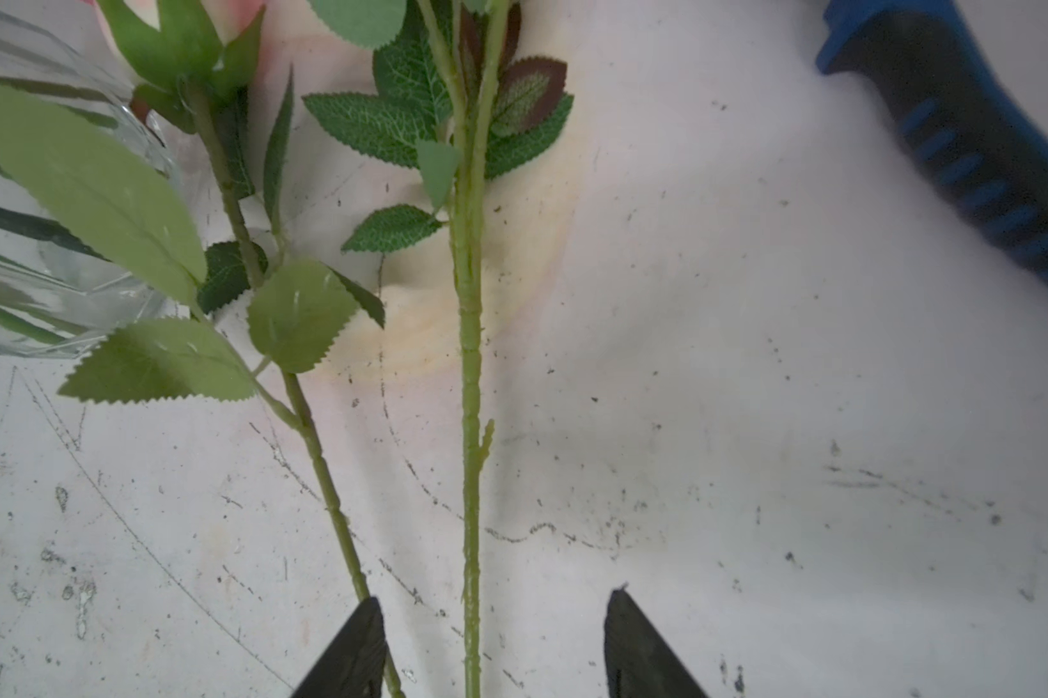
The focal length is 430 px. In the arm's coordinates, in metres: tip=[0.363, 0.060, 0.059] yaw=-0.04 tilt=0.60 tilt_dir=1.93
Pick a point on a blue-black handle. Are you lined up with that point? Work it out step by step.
Blue-black handle: pixel (976, 146)
Going straight down, the gripper lands at: (526, 556)
Error right in the picture ≈ 0.107 m
Error up in the picture ≈ 0.099 m
Picture right, in the arm's axes = (cos(yaw), sin(yaw)) = (cos(-0.04), sin(-0.04)) = (0.999, -0.040)
Picture up, in the arm's axes = (-sin(yaw), cos(yaw)) = (0.040, 0.999)
Move = error right × picture right + error up × picture up = 0.107 × (0.999, -0.040) + 0.099 × (0.040, 0.999) = (0.111, 0.095) m
Target = tip + move = (0.363, 0.060) + (0.111, 0.095) = (0.474, 0.155) m
Length of the move = √(0.111² + 0.095²) = 0.146 m
Lined up (within 0.02 m)? 0.146 ≥ 0.02, so no
